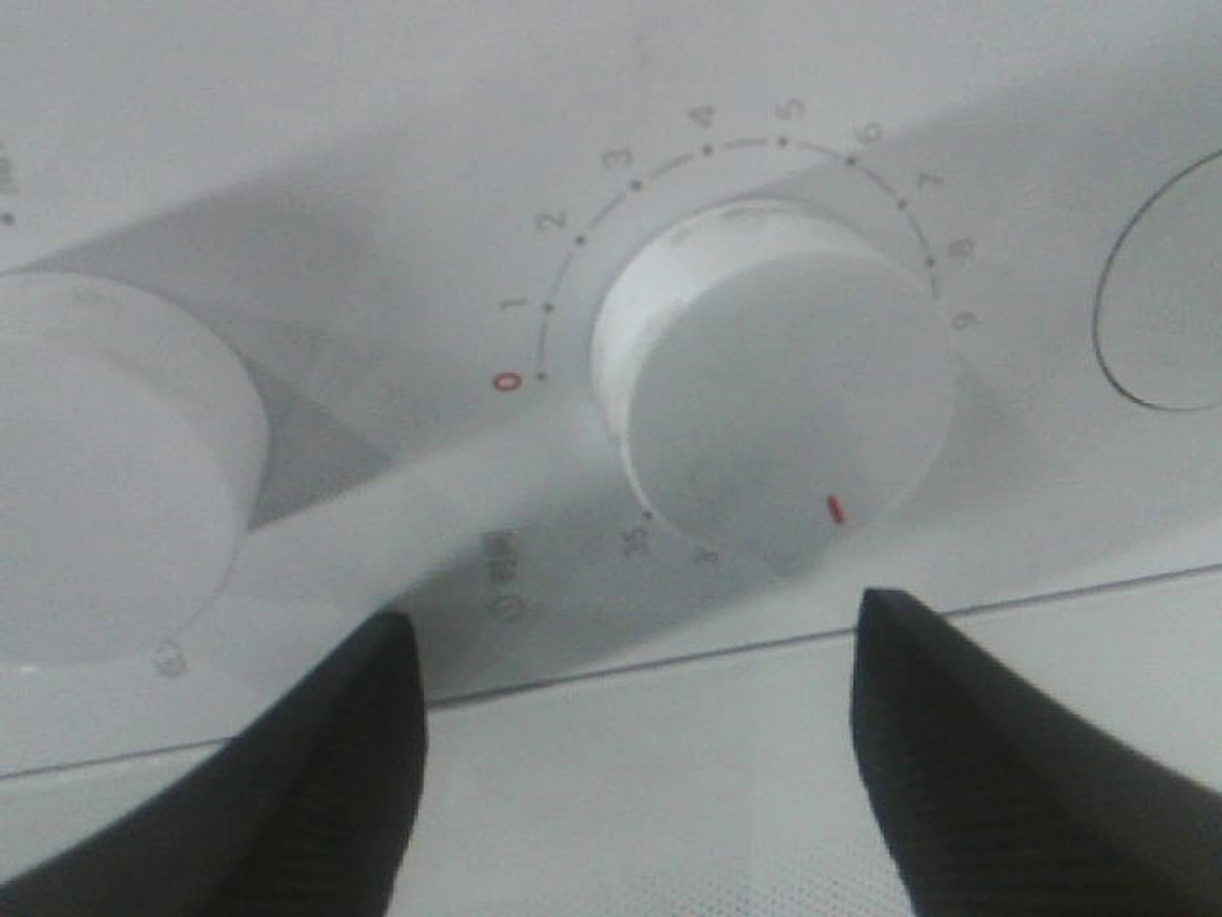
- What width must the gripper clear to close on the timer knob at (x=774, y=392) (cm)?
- 3.4 centimeters
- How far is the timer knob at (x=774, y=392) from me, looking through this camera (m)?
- 0.094 meters
